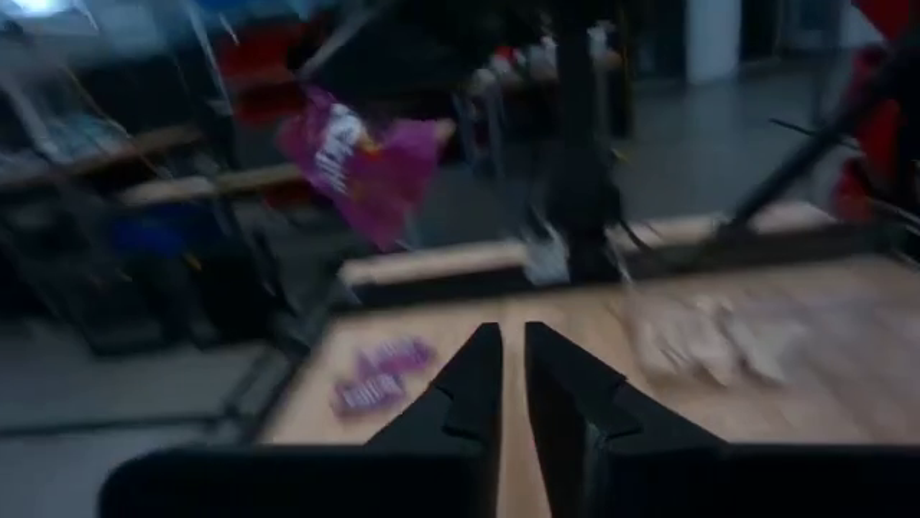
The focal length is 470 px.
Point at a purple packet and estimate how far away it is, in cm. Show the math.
Pixel: (368, 394)
Edge pixels: (333, 401), (403, 386)
Size in pixels = sqrt((403 - 333)^2 + (401 - 386)^2) = 72 px
True size ≈ 7.7 cm
Depth = focal length * true size / size in pixels = 470 * 7.7 / 72 = 50.3 cm
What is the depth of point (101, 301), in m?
2.330
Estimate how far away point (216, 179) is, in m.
2.454
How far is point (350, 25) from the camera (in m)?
0.203
